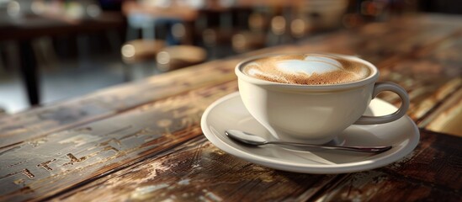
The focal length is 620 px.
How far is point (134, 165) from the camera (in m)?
0.45
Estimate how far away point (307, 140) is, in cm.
45.3
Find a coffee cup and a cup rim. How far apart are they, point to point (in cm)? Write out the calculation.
Coffee cup: pixel (312, 94), depth ≈ 42.0 cm
Cup rim: pixel (307, 86), depth ≈ 41.6 cm
Difference across the image ≈ 0.7 cm
Depth difference = 42.0 - 41.6 = 0.4 cm
Distance = sqrt(difference across the image^2 + depth difference^2) = sqrt(0.7^2 + 0.4^2) = 0.8 cm
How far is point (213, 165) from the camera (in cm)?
44.4
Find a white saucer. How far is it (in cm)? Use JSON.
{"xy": [310, 159], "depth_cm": 43.2}
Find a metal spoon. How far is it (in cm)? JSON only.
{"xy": [263, 141], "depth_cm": 44.5}
